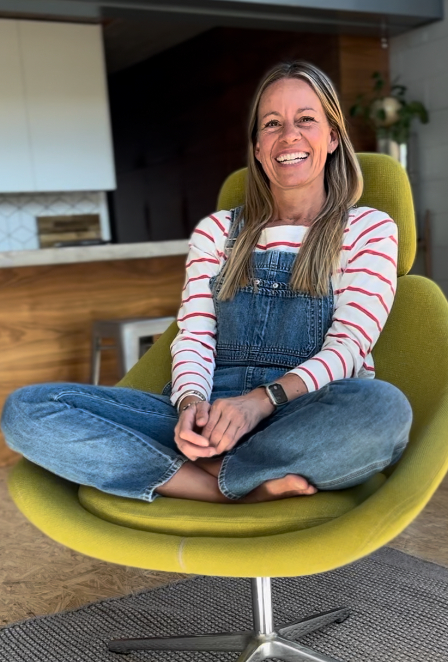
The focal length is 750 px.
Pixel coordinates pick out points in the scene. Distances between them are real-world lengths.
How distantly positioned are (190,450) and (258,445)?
0.11 m

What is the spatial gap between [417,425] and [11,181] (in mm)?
3866

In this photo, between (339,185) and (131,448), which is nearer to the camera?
(131,448)

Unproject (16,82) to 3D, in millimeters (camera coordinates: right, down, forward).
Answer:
(-1261, -1508, 4578)

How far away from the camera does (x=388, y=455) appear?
111 centimetres

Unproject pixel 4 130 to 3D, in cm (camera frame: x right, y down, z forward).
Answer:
(-133, -121, 456)

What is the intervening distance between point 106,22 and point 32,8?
151 centimetres

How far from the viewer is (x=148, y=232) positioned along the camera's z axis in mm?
7129

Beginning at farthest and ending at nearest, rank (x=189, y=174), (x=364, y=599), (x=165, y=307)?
1. (x=189, y=174)
2. (x=165, y=307)
3. (x=364, y=599)

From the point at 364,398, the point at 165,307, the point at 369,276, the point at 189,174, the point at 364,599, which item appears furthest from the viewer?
the point at 189,174

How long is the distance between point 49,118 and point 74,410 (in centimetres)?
385

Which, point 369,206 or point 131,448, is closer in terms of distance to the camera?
point 131,448

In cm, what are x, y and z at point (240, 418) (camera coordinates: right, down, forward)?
(3, 14, 123)

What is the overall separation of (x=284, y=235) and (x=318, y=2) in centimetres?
281

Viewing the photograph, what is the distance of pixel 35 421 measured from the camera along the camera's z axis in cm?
122

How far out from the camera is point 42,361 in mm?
3307

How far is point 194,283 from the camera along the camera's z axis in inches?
62.9

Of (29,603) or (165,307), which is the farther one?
(165,307)

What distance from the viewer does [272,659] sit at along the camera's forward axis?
4.84 feet

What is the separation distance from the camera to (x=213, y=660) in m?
1.49

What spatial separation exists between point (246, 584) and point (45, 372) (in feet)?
5.75

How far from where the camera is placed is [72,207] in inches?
203

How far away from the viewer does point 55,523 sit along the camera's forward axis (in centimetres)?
121
